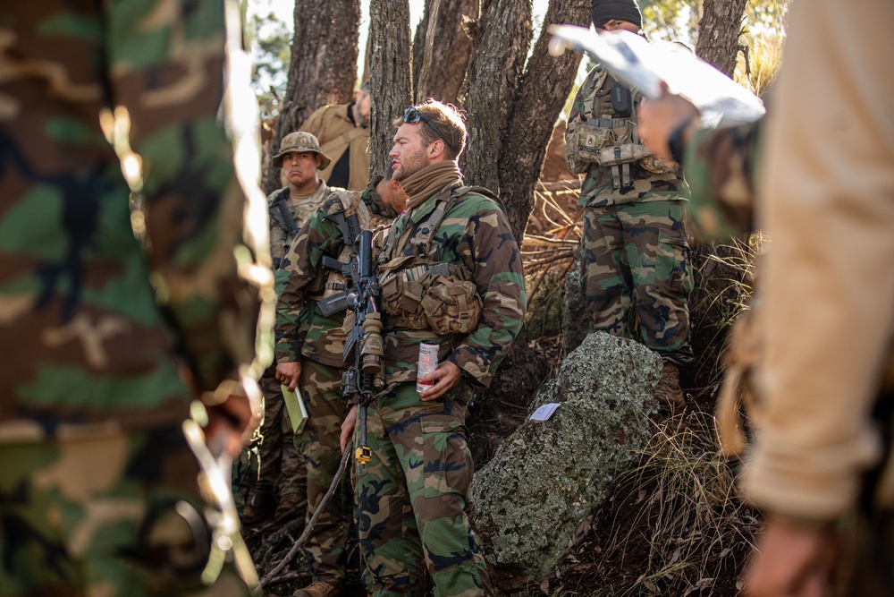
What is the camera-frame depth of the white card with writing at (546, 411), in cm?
500.8
